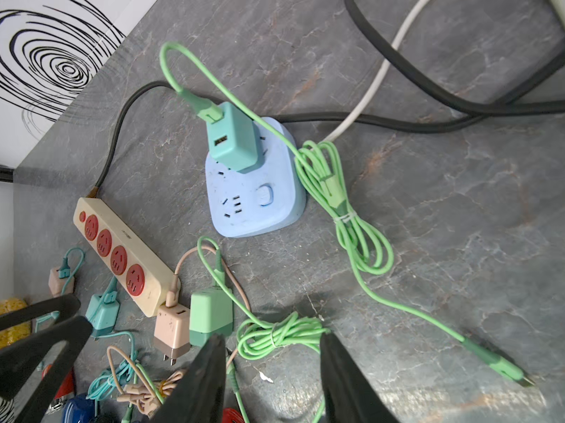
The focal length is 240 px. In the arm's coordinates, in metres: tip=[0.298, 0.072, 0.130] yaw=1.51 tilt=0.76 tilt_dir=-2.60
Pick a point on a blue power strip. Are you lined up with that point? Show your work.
Blue power strip: pixel (257, 201)
Spot straight below the gripper: (343, 293)
Error right in the picture ≈ -0.067 m
Error up in the picture ≈ 0.075 m
Picture right, in the arm's axes = (cos(yaw), sin(yaw)) = (cos(1.51), sin(1.51)) = (0.061, 0.998)
Picture up, in the arm's axes = (-sin(yaw), cos(yaw)) = (-0.998, 0.061)
Move = error right × picture right + error up × picture up = -0.067 × (0.061, 0.998) + 0.075 × (-0.998, 0.061) = (-0.079, -0.062) m
Target = tip + move = (0.298, 0.072) + (-0.079, -0.062) = (0.219, 0.010) m
Length of the move = √((-0.079)² + (-0.062)²) = 0.100 m
Lined up (within 0.02 m)? 0.100 ≥ 0.02, so no
